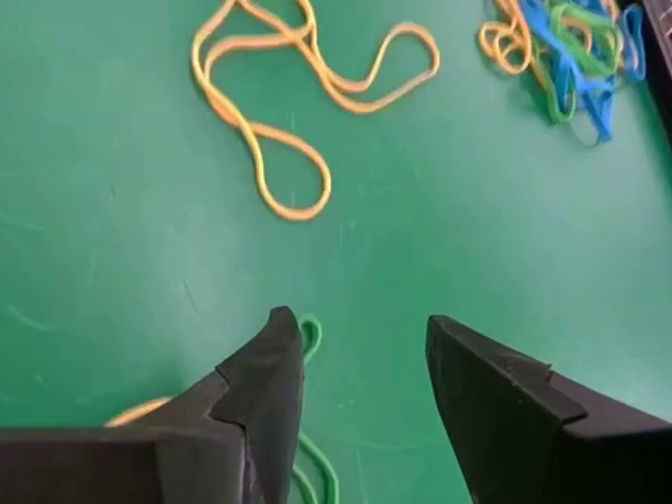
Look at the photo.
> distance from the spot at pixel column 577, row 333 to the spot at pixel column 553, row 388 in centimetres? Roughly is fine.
My estimate is 21 cm.
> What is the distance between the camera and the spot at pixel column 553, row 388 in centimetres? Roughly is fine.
The spot at pixel column 553, row 388 sits about 7 cm away.
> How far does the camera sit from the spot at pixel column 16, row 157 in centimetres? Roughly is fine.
Estimated at 14 cm.
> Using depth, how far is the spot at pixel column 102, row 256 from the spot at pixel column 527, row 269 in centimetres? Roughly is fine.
Close to 21 cm.
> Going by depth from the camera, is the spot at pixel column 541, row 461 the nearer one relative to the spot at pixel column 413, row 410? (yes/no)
Yes.
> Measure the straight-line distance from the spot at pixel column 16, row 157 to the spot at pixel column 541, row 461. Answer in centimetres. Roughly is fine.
That's roughly 16 cm.
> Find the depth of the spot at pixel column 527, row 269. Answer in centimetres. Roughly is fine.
The camera is 25 cm from the spot at pixel column 527, row 269.
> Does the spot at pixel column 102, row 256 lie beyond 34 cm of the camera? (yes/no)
No.
